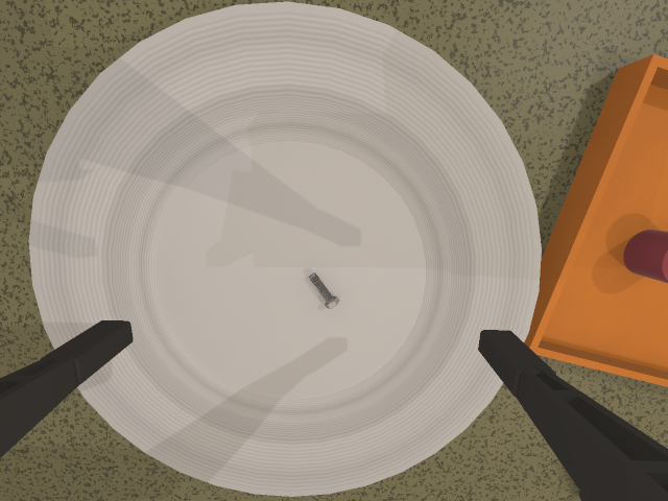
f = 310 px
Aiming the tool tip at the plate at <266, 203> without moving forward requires 2 centimetres left and 4 centimetres up.
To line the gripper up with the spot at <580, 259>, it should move 13 centimetres right and 1 centimetre up.
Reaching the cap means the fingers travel 15 centimetres right, 1 centimetre up and 5 centimetres forward.
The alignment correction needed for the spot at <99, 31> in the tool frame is 9 centimetres left and 10 centimetres up.
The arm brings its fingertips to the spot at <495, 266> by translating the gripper 8 centimetres right, 1 centimetre up and 5 centimetres forward.
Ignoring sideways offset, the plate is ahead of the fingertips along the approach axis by 5 centimetres.
